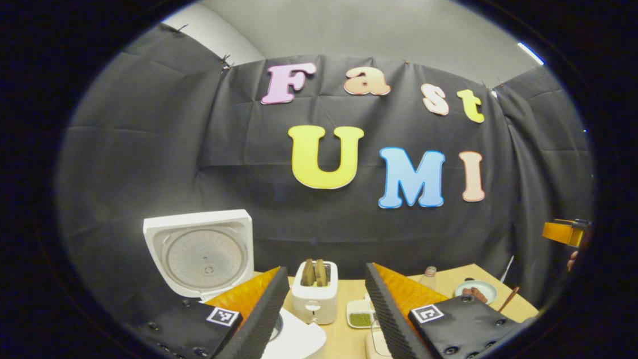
Estimate the camera's range to point (448, 206).

About 78.6 centimeters

I need to know: is point (309, 321) nearer the camera than point (246, 151) is? Write 1 for yes and 0 for no.

1

What distance separates point (370, 257) from the camera?

About 82.9 centimeters

How far does the camera sit from point (377, 90)?

About 85.4 centimeters

Say how far point (370, 257) is from point (377, 90).

About 102.8 centimeters

What's the 3D distance point (246, 151) to point (315, 195)?

About 44.4 centimeters

More than 51 centimeters between the camera and point (370, 176)? Write 1 for yes and 0 for no.

1

